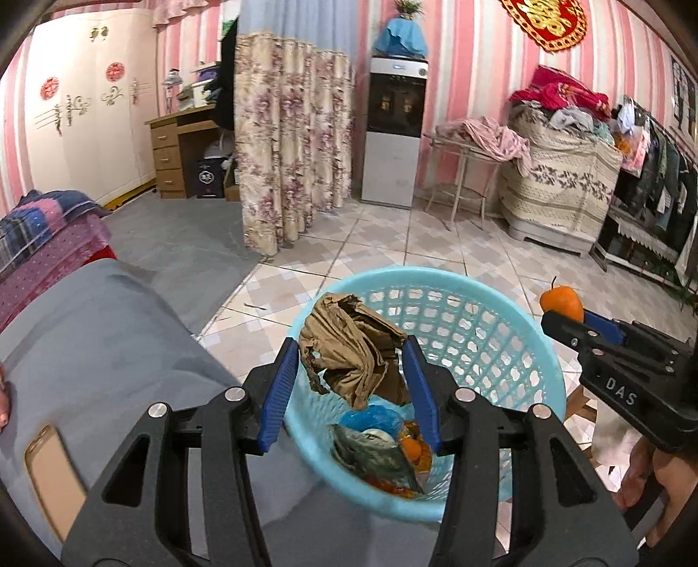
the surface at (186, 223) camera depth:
151 centimeters
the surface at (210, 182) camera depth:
179 centimeters
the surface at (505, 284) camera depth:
113 centimeters
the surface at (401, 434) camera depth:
33 centimeters
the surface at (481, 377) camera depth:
29 centimeters
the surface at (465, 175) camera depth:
171 centimeters
